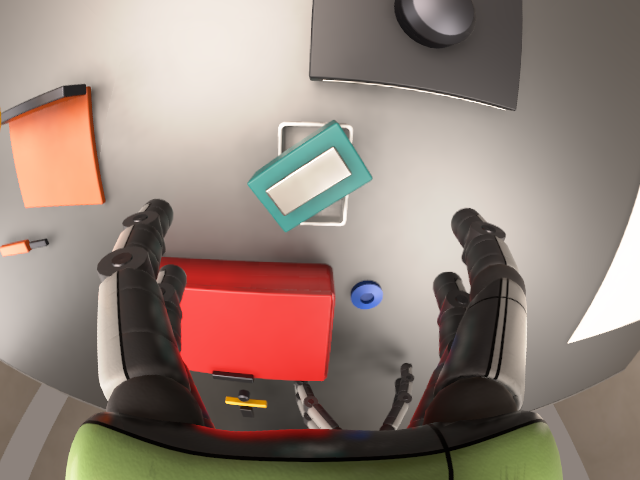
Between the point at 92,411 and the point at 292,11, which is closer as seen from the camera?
the point at 292,11

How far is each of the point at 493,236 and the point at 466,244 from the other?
0.014m

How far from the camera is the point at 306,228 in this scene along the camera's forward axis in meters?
0.279

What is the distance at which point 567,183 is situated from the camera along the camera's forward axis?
254 millimetres

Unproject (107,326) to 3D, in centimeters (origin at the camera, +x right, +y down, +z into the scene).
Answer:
(-4.6, 1.9, 4.9)

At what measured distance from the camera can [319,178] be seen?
20.0 centimetres

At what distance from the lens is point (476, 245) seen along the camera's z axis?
0.315 feet

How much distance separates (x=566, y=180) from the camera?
9.92 inches

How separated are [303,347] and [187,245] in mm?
162

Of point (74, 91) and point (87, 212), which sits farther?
point (87, 212)

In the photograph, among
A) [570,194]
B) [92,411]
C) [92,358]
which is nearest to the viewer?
[570,194]

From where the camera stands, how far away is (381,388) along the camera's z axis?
0.413 m

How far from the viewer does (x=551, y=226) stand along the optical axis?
0.281 m

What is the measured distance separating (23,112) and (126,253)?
0.973 ft

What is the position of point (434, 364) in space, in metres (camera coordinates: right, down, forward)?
(0.176, 0.191, 0.389)

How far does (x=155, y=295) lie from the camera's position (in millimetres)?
65

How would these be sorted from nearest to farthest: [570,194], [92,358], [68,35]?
[68,35]
[570,194]
[92,358]

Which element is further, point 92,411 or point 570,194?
point 92,411

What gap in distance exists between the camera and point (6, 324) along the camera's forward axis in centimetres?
38.3

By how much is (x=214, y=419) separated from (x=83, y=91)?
581 mm

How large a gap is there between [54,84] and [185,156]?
0.202 metres

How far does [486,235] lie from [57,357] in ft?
2.535

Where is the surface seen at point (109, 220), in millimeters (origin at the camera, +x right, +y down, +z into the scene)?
(-242, -22, 269)
